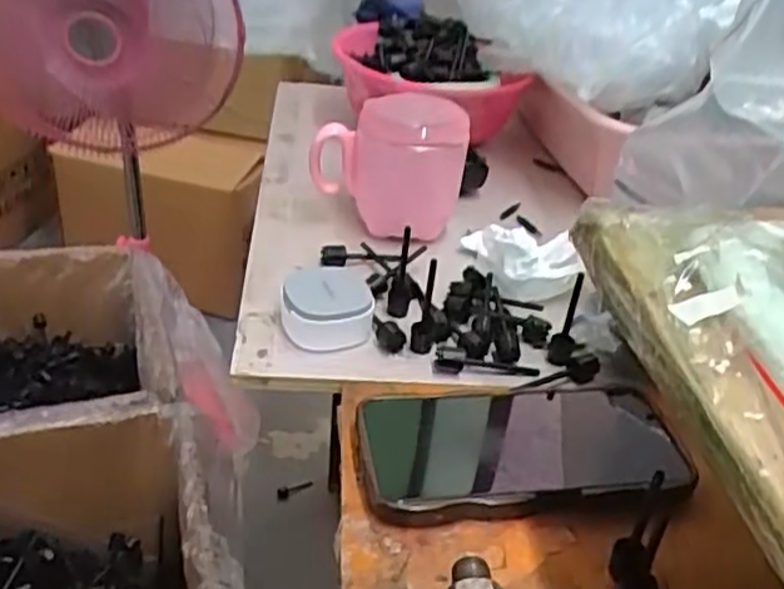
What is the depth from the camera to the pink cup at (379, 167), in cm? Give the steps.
Opposite edges: (309, 167), (464, 167)
Physical size across the view: about 11.3 cm
Size in pixels = 464 - 309 = 155 px
Focal length: about 800 px
Distance = focal length * physical size / size in pixels = 800 * 11.3 / 155 = 58.3 cm
